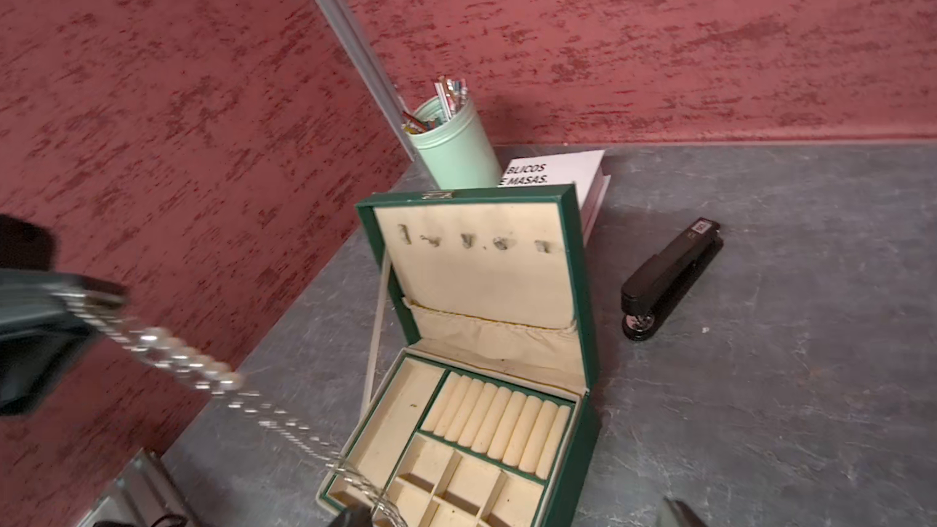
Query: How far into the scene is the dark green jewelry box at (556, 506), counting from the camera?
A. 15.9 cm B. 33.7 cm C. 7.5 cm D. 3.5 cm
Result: B.
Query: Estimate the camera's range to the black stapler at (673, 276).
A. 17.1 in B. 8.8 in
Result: A.
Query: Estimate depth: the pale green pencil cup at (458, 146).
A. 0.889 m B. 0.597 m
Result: B.
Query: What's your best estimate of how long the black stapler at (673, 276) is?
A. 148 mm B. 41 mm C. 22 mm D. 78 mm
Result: A.
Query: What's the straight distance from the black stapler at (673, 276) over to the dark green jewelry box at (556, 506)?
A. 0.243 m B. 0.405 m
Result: A.
